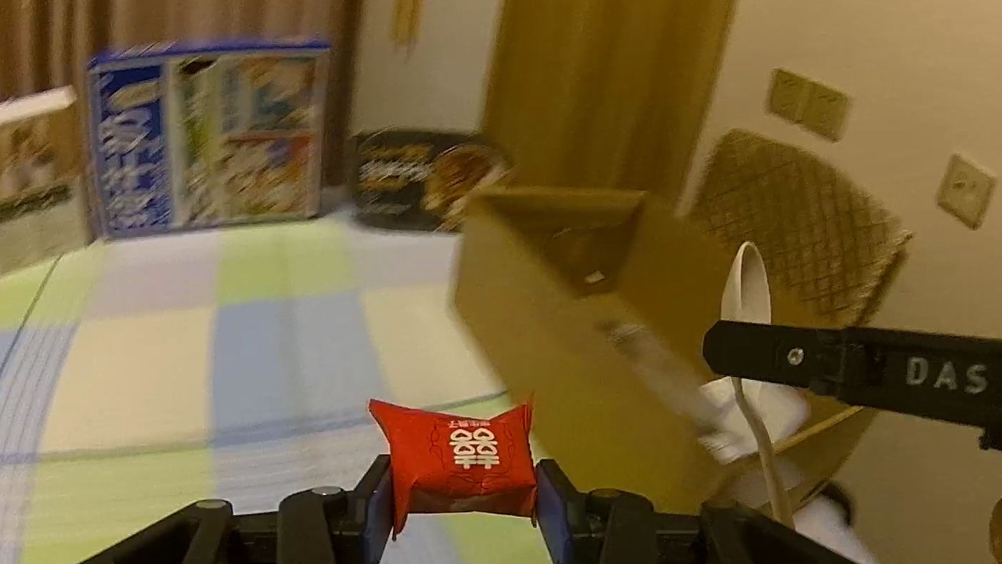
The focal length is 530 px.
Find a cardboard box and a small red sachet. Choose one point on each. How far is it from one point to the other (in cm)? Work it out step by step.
Cardboard box: at (540, 301), depth: about 36.3 cm
Small red sachet: at (449, 461), depth: about 14.2 cm
Offset across the image: about 8.1 cm
Depth offset = 36.3 - 14.2 = 22.1 cm
Straight-line distance = sqrt(offset across the image^2 + depth offset^2) = sqrt(8.1^2 + 22.1^2) = 23.5 cm
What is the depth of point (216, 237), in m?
0.579
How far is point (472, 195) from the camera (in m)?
0.449
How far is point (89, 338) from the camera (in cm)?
40.2
